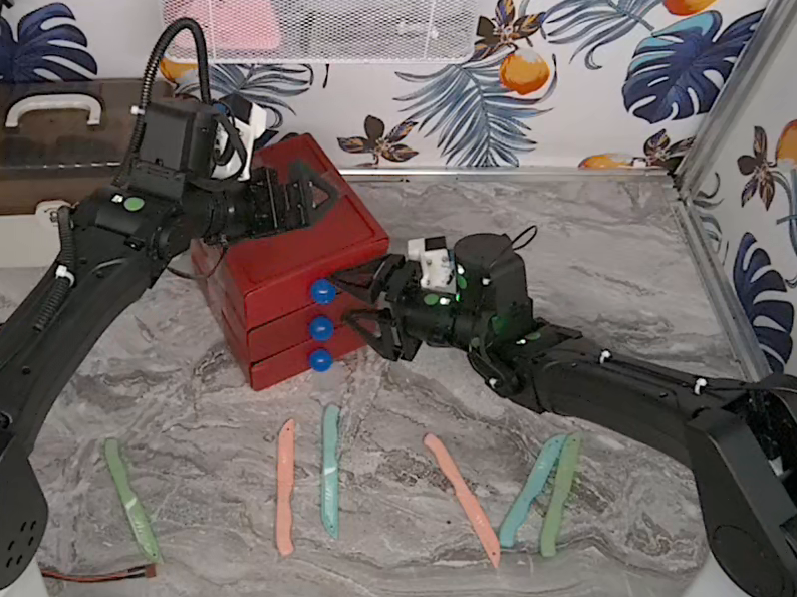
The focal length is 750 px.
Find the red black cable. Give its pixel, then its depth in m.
(148, 571), 0.845 m
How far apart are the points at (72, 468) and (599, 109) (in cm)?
93.6
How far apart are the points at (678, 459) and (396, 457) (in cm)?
42.9
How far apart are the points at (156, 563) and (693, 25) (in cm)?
101.1
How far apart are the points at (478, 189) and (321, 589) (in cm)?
67.8
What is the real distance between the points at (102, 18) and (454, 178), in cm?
61.8
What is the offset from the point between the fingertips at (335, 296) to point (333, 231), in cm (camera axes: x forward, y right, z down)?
0.1, -0.2, -7.6
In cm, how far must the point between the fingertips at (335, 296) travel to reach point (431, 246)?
12.8
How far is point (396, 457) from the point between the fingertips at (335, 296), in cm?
22.6
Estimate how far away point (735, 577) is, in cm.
50.8
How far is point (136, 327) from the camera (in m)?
1.053
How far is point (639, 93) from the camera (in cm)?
115.1
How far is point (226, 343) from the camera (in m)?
1.028
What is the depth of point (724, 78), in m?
1.125
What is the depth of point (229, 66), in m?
1.126
